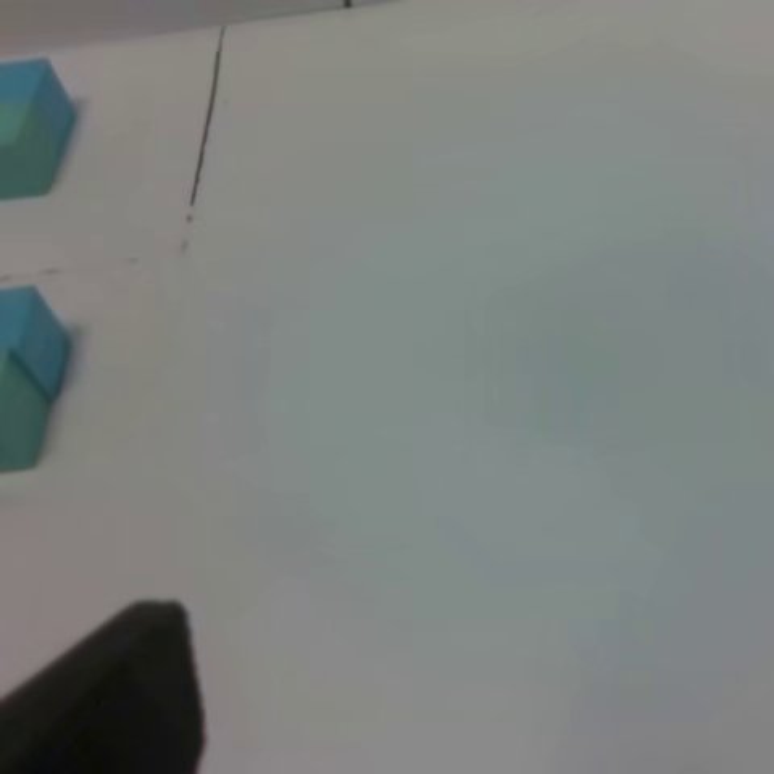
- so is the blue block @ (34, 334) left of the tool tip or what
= yes
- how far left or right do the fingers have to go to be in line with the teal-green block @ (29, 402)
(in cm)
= left: 22.9
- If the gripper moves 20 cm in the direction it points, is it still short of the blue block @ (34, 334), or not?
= yes
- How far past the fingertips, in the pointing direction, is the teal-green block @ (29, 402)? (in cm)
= 32.4
